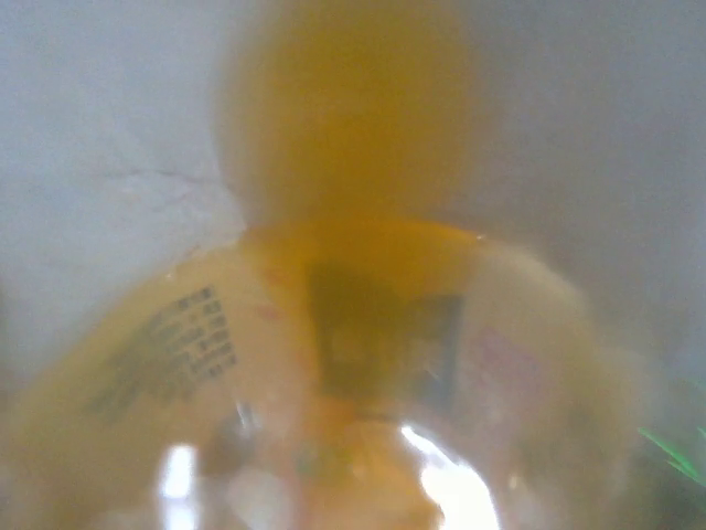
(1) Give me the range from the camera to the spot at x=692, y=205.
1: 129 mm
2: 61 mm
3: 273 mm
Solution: 2: 61 mm
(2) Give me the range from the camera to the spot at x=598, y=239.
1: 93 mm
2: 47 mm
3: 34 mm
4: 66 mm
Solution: 4: 66 mm
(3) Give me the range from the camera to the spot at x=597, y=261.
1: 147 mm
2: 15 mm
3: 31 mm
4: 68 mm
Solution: 4: 68 mm
